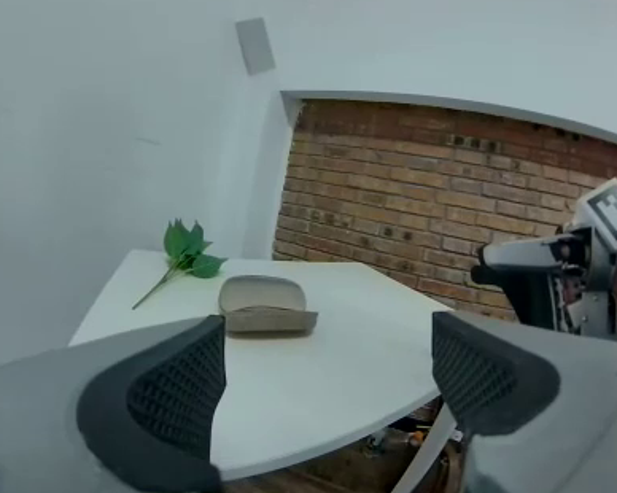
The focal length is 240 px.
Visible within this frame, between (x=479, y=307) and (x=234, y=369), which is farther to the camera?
(x=479, y=307)

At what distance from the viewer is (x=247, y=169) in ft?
3.017

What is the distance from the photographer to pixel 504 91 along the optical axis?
54.8cm

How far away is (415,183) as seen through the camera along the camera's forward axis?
2.807 feet

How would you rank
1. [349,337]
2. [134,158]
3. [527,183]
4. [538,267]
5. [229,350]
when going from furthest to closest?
[527,183] → [134,158] → [349,337] → [229,350] → [538,267]

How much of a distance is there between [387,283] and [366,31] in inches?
38.74

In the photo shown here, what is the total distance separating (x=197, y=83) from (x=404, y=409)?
101.8 cm

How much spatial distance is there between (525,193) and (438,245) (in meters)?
0.409

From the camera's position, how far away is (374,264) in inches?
37.86

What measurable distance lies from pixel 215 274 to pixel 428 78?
0.925 m

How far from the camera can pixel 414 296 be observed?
0.683 meters

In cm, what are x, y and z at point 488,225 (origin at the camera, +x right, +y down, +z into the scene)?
(68.2, -5.9, 76.2)

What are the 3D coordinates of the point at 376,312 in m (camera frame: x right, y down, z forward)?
(0.157, 0.160, 0.555)

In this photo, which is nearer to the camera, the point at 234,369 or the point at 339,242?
the point at 234,369

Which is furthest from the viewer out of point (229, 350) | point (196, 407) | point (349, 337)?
point (349, 337)

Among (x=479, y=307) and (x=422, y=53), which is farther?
(x=479, y=307)

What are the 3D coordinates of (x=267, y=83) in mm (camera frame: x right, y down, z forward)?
(-183, -664, 844)

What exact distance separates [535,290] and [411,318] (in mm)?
368

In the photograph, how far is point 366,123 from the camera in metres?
0.900

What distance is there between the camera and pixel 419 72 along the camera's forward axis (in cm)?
65.4

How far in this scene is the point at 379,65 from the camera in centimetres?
70.7

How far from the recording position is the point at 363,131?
0.911 m

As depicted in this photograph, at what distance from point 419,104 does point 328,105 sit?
411 mm
